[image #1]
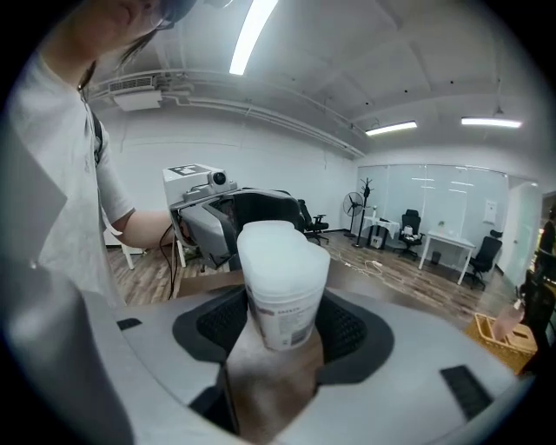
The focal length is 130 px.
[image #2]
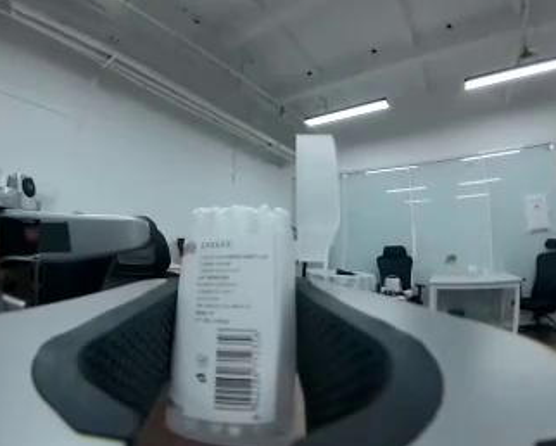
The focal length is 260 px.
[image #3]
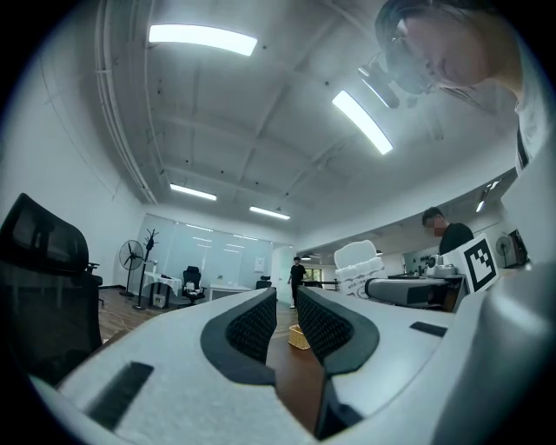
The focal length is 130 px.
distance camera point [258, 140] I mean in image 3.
2.47 m
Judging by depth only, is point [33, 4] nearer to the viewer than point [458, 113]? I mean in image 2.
Yes
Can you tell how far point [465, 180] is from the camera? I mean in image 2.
3.36 m
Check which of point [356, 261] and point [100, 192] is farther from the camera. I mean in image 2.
Point [356, 261]
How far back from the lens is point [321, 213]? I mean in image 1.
3.81 m
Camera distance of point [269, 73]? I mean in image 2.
3.67 m
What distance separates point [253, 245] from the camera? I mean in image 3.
4.34 m
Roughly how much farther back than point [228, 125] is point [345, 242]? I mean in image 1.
1.03 m
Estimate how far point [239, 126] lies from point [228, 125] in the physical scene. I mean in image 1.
0.22 m
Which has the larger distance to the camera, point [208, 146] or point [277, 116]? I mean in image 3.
Point [208, 146]
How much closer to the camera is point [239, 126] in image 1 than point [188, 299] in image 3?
0.41 m
